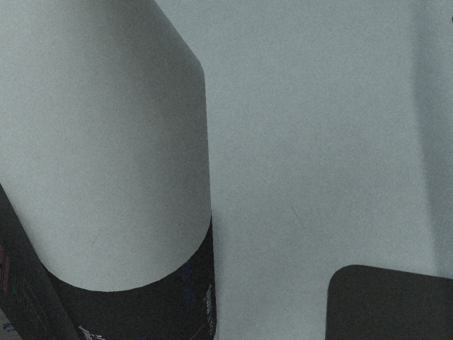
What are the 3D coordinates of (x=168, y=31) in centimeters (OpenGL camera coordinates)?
(-2.0, 4.8, -16.6)

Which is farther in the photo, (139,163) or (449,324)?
(449,324)

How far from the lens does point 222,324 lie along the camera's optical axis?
362mm

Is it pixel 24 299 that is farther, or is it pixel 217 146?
pixel 217 146

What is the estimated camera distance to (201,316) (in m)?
0.27

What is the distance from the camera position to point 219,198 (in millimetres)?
449

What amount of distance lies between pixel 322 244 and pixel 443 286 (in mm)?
98

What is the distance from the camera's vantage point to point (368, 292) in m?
0.37

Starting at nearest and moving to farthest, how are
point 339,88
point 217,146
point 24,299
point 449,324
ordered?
point 24,299 → point 449,324 → point 217,146 → point 339,88

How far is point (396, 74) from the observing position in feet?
1.92

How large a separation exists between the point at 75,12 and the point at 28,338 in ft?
0.55

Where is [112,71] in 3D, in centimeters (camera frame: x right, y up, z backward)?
(-3.5, 3.0, -14.8)

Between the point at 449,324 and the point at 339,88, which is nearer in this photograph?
the point at 449,324

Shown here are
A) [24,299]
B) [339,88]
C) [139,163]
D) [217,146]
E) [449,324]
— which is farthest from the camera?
[339,88]

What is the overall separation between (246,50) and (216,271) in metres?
0.34

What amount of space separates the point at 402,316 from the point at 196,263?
20.2cm

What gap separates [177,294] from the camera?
0.23 meters

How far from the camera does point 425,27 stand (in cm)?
66.4

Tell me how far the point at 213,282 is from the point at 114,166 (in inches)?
5.40

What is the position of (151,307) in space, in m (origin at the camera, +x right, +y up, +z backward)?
(-0.035, -0.065, -0.224)

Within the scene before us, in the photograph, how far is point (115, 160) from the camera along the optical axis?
15.5 cm

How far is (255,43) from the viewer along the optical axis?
25.16 inches

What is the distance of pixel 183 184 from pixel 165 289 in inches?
2.41
